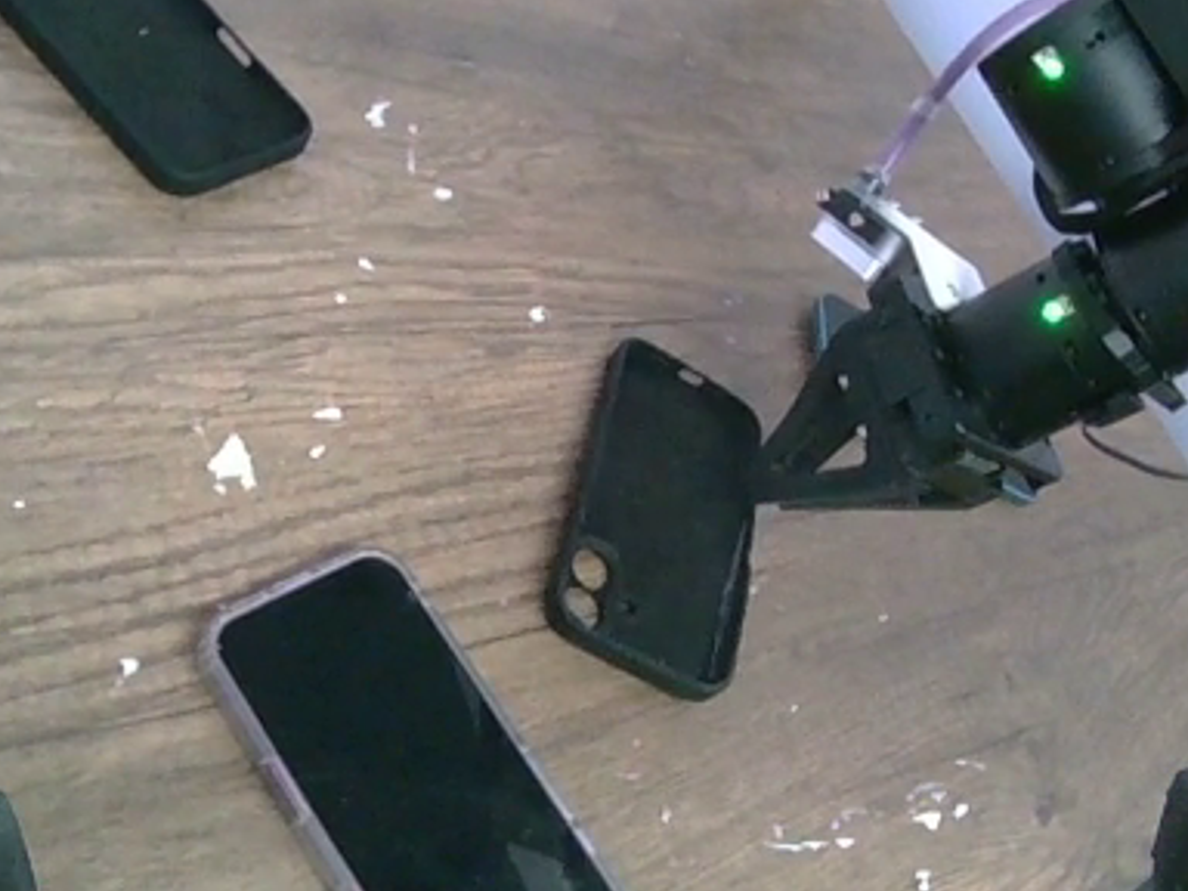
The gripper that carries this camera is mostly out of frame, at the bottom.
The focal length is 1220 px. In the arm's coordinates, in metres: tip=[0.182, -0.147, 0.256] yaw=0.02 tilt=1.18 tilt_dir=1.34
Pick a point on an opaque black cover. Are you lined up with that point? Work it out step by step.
Opaque black cover: pixel (669, 462)
Where the gripper would land, going straight down: below the picture
Error right in the picture ~ 0.183 m
Error up in the picture ~ 0.263 m
Picture right, in the arm's axes = (cos(yaw), sin(yaw)) = (cos(0.02), sin(0.02)) = (1.000, 0.020)
Picture up, in the arm's axes = (-sin(yaw), cos(yaw)) = (-0.020, 1.000)
Move = error right * picture right + error up * picture up = 0.183 * (1.000, 0.020) + 0.263 * (-0.020, 1.000) = (0.178, 0.267) m
New position = tip + move = (0.182, -0.147) + (0.178, 0.267) = (0.360, 0.120) m
Length of the move = sqrt(0.178**2 + 0.267**2) = 0.321 m
Lined up (within 0.02 m)? 0.321 >= 0.02, so no
